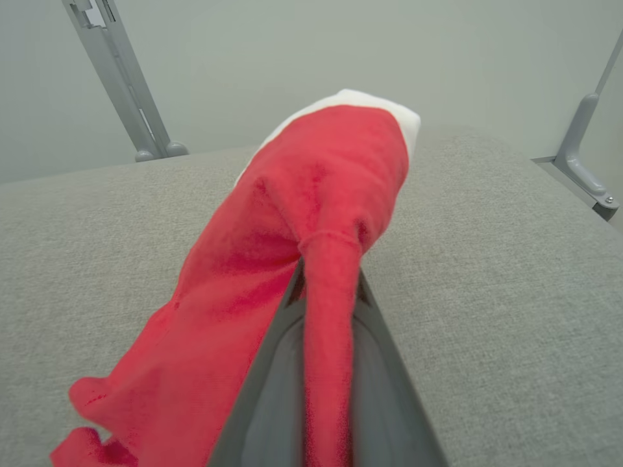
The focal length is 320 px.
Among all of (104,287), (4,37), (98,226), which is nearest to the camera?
(104,287)

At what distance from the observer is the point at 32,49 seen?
532mm

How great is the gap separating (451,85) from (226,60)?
452 mm

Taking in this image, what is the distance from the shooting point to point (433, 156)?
33.0 cm

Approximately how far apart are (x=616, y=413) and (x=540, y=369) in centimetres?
3.7

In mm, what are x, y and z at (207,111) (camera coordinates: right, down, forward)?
(-208, -245, 643)

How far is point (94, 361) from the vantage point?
0.602ft

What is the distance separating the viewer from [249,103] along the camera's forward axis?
2.100 feet

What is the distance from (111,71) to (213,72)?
0.588ft

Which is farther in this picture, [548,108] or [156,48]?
[548,108]

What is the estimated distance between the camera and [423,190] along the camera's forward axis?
285 mm

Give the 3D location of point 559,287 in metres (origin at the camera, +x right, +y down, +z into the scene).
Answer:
(0.162, 0.035, 0.204)

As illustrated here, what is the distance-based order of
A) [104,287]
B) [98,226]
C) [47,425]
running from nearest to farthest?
[47,425], [104,287], [98,226]

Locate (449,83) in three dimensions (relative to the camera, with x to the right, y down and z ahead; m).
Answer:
(0.286, -0.311, 0.655)

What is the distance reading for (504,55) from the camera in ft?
2.061

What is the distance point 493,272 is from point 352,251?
17.4cm

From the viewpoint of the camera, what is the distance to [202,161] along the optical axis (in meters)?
0.367

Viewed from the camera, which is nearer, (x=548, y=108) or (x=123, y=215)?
(x=123, y=215)

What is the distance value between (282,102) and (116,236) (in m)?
0.477

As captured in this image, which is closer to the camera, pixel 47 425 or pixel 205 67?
pixel 47 425

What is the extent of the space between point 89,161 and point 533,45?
3.097 feet

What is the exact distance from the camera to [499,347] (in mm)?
178

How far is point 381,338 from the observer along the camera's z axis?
6.9 cm
